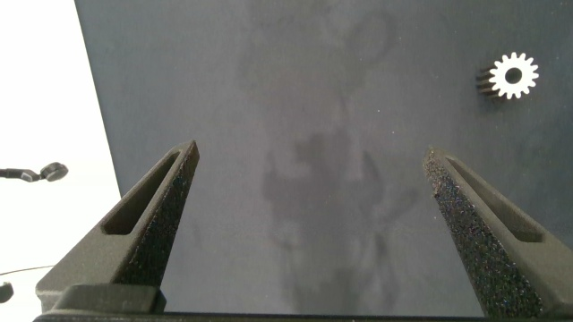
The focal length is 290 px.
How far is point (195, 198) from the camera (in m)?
0.352
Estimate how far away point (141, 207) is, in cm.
9.0
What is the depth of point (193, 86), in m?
0.337
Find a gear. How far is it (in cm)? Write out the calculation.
Position in the image: (506, 80)
Endpoints: (496, 62), (520, 94)
Span in the image = √((520 − 496)² + (94 − 62)²) = 40 px
Real span ≈ 3.9 cm
Depth = focal length × real span ÷ span in the image = 290 × 3.9 ÷ 40 = 28.3 cm
